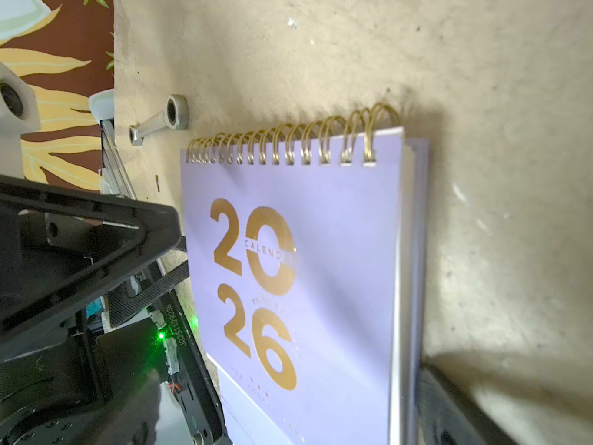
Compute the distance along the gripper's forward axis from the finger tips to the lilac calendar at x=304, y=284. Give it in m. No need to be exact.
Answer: 0.03m.
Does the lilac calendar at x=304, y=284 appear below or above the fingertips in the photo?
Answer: Above.
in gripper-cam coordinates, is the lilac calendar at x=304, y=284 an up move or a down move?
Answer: Up.
